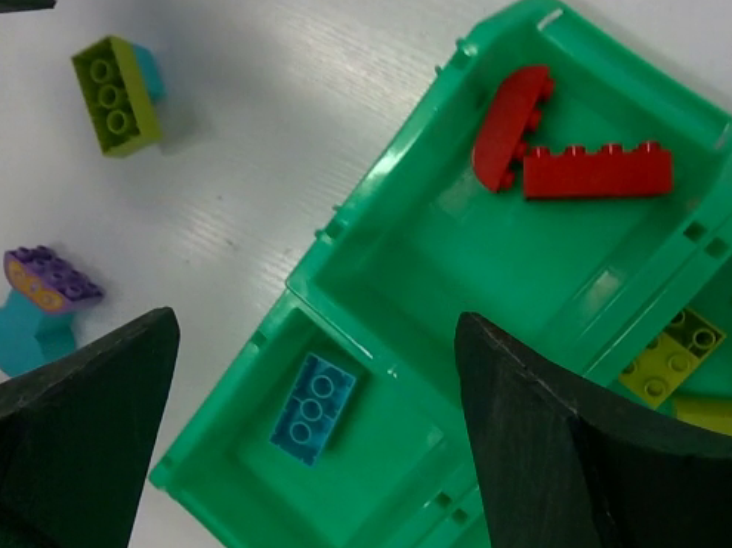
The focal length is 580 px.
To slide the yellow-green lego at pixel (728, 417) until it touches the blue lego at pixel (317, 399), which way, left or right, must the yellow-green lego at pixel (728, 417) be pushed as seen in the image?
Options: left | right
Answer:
left
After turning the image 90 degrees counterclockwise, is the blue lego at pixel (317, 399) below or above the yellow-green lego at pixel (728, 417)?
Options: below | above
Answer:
below
